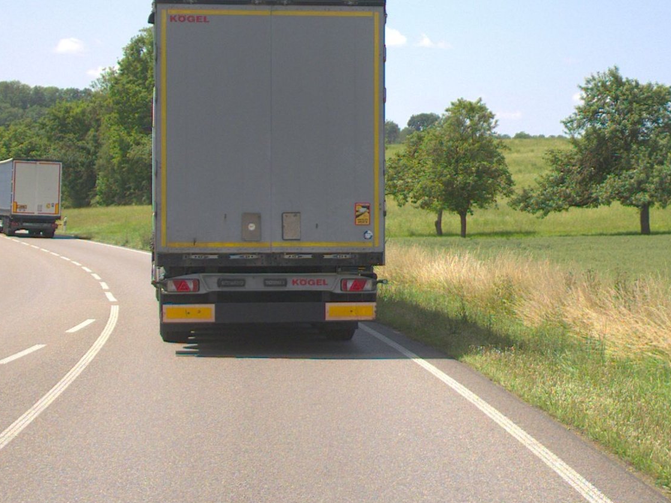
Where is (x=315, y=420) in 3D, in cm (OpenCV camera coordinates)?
(-15, 127, 1552)

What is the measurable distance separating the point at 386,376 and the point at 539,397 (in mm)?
2253

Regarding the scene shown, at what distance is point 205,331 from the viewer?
24366 mm

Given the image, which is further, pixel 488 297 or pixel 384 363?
pixel 488 297

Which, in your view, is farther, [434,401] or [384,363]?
[384,363]

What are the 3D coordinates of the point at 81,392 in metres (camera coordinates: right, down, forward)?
(-2.20, 1.22, 17.86)

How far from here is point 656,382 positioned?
58.1 feet

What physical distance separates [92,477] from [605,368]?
806 centimetres

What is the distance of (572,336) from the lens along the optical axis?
23.0 m

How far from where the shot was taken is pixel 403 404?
17.0m

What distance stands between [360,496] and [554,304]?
603 inches

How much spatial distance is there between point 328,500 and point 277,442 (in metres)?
2.90

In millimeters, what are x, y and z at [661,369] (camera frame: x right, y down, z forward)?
(3047, 1092, 19133)

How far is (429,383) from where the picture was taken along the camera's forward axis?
18.9m

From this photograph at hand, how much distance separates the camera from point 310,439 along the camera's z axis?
561 inches

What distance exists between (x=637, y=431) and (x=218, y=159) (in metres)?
9.00

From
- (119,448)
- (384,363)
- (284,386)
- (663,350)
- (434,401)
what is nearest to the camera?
(119,448)

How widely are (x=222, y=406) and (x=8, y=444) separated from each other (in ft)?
10.7

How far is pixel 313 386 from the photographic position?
1886 centimetres

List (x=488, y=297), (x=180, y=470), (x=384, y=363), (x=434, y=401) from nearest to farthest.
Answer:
(x=180, y=470) < (x=434, y=401) < (x=384, y=363) < (x=488, y=297)

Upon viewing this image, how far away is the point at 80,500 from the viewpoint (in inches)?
440

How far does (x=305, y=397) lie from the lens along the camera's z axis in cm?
1746

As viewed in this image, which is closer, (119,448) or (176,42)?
(119,448)
